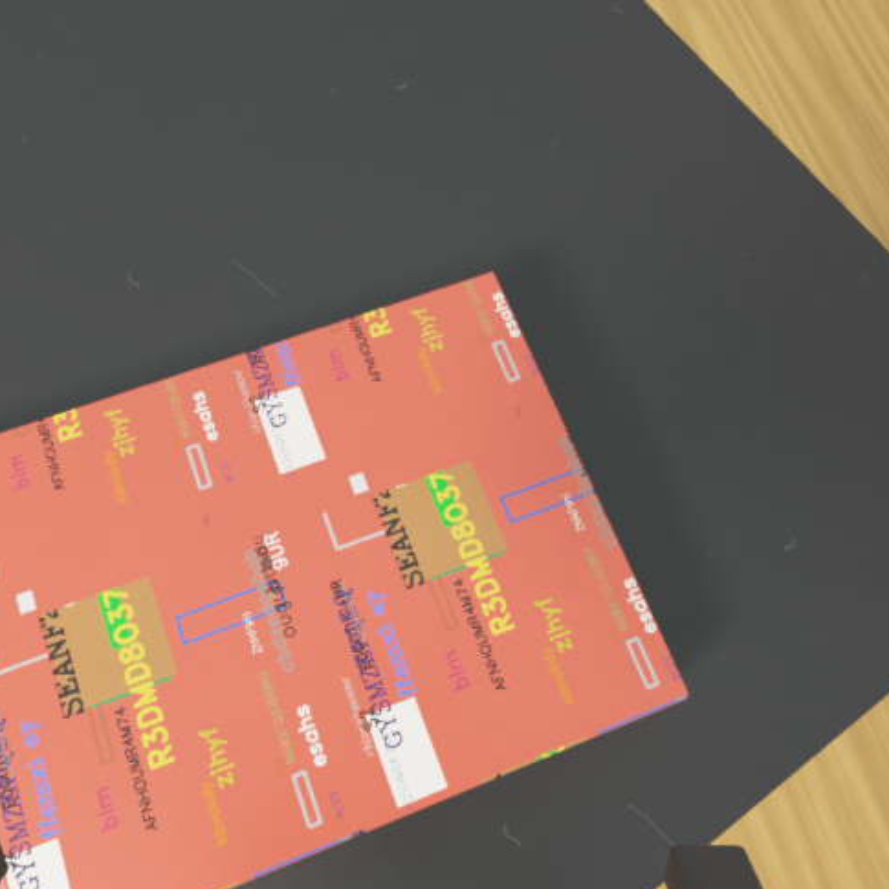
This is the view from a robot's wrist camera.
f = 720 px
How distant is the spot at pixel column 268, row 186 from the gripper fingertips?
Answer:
The spot at pixel column 268, row 186 is 234 mm away.
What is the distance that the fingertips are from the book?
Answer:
107 mm away.
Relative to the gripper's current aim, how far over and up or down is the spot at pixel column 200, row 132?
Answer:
I'd say 71 mm left and 88 mm up.
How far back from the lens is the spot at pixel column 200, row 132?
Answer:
Looks like 262 mm.
